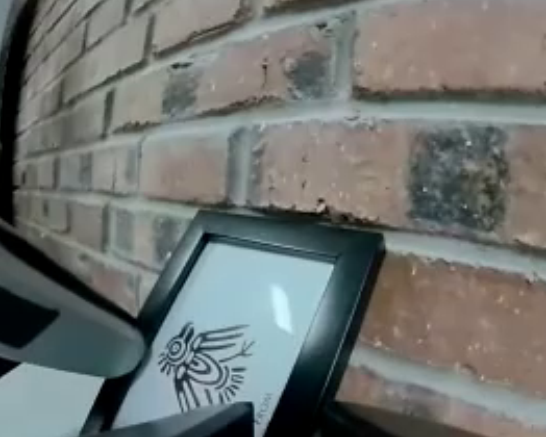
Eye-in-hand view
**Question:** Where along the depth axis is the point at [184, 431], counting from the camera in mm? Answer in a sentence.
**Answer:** The point at [184, 431] appears at a camera distance of 71 millimetres.

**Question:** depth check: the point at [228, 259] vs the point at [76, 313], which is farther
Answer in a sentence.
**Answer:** Seen from the camera, of the point at [228, 259] and the point at [76, 313] the further one is the point at [228, 259].

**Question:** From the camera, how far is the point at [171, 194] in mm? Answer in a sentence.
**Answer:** As far as I can tell, the point at [171, 194] is 226 millimetres from the camera.

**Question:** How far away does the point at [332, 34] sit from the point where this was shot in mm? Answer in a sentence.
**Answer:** Measured from the camera, the point at [332, 34] is 149 millimetres away.

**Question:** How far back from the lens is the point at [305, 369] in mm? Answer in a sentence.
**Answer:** The camera's distance to the point at [305, 369] comes out to 107 millimetres.

